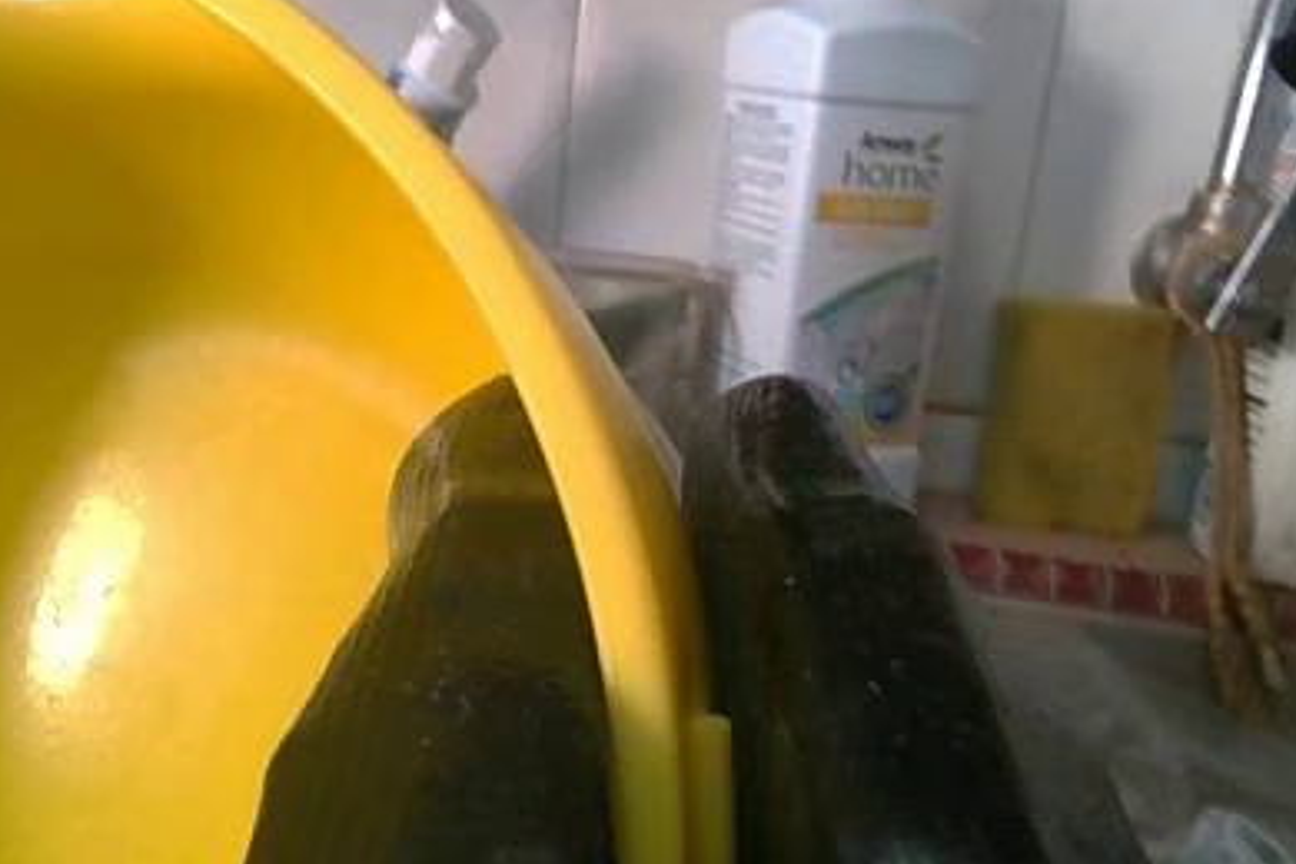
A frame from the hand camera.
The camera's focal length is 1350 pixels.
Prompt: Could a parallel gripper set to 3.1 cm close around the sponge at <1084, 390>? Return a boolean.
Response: false

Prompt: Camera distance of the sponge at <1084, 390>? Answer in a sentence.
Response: The distance between the lens and the sponge at <1084, 390> is 50.8 cm.

